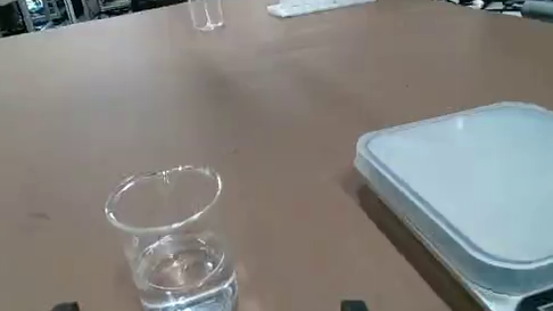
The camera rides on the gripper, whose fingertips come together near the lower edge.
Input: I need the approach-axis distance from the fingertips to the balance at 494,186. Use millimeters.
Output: 90 mm
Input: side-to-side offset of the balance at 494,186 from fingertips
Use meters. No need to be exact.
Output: 0.15 m right
